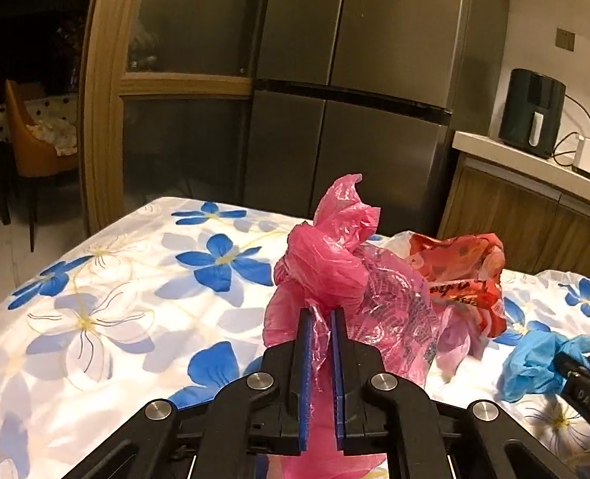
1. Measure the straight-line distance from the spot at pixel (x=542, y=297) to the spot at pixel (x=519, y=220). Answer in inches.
19.1in.
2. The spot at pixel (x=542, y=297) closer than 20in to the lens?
Yes.
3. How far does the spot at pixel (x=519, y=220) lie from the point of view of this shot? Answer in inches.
29.0in.
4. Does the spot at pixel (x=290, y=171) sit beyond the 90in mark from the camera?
No.
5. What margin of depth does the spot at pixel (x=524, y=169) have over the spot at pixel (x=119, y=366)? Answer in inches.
19.8in.
